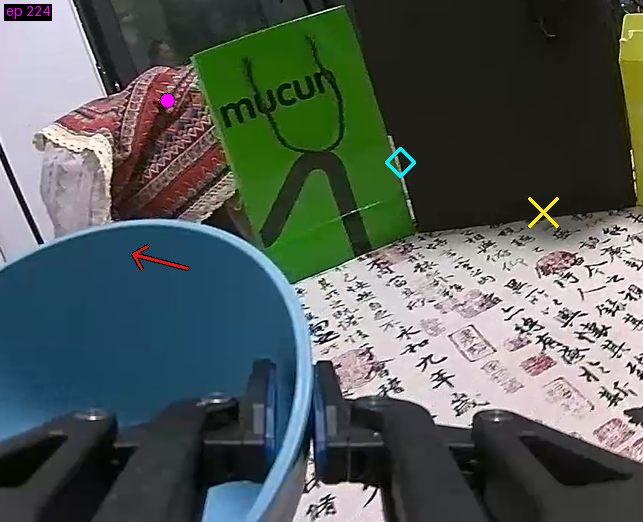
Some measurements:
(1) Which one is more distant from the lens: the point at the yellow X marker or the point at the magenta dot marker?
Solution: the point at the magenta dot marker
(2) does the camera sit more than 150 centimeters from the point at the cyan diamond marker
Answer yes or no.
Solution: no
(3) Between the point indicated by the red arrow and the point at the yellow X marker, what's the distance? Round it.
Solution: 51 centimeters
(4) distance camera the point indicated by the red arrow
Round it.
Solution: 18 centimeters
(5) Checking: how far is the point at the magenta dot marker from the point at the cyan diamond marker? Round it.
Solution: 66 centimeters
